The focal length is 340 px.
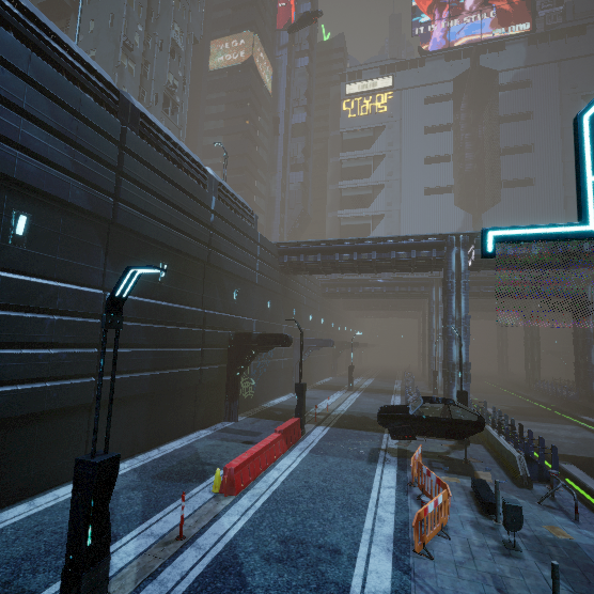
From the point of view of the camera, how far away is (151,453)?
513 inches

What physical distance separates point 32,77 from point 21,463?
1025 cm

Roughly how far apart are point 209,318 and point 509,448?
14066mm

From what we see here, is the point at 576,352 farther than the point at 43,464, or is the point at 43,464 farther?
the point at 576,352

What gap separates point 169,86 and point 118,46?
6.73 m

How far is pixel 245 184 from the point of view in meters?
56.4

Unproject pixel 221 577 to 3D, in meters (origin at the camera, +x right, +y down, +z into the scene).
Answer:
(-1.44, 5.35, 6.35)

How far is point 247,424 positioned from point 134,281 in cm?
1421

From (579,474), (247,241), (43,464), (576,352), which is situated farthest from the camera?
(576,352)

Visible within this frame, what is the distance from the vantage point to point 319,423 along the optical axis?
19.3 m

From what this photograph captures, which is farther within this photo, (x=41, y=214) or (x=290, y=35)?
(x=290, y=35)

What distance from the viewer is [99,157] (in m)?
11.2

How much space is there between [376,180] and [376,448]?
60.8m

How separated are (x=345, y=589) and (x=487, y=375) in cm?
6574

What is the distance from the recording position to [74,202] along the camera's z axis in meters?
10.2

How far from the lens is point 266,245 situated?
24705mm

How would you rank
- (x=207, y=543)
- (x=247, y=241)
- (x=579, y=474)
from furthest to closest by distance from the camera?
(x=247, y=241)
(x=579, y=474)
(x=207, y=543)

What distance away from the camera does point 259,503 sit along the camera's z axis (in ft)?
30.7

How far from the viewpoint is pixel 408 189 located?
65.0 metres

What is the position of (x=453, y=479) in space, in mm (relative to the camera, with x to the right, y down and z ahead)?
(5427, 6339, 11776)

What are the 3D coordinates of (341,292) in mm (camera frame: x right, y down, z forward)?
(5217, -509, 40505)

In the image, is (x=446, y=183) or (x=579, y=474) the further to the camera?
(x=446, y=183)

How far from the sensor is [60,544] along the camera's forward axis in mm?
7125
